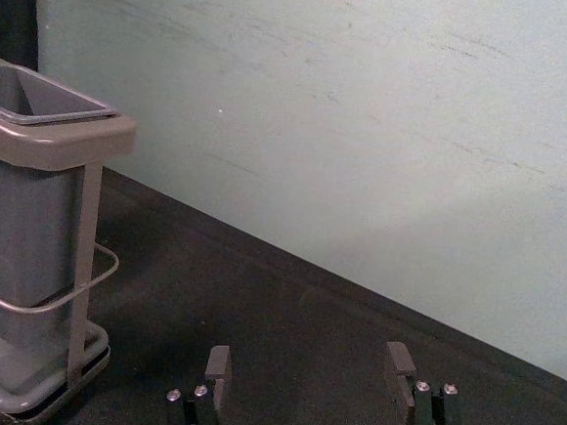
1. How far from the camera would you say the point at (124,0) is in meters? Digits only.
0.701
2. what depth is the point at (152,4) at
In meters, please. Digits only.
0.689
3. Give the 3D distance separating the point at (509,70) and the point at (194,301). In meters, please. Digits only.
0.549
